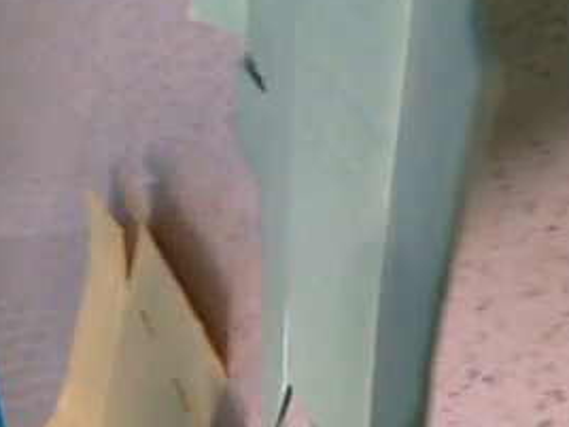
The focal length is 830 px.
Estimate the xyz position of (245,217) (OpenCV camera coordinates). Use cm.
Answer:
(-1.4, 0.2, 32.5)

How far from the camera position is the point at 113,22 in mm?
422

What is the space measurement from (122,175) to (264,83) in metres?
0.15

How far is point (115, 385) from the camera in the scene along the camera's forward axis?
47.5cm

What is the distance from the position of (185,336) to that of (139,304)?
0.184 ft

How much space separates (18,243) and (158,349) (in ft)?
0.85

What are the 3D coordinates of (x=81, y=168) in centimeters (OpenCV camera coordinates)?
(-11.4, -2.5, 48.8)

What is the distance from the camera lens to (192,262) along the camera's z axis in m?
0.37

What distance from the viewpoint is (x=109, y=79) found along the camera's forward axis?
0.44 meters

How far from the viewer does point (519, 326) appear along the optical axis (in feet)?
0.67

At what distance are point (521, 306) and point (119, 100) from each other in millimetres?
277

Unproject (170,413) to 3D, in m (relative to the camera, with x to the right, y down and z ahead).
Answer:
(-0.055, 0.098, 0.410)

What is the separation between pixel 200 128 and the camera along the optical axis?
35.1 centimetres

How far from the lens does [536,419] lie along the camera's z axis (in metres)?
0.20

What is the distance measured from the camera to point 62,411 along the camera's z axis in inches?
21.32

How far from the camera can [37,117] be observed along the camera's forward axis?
55.9cm
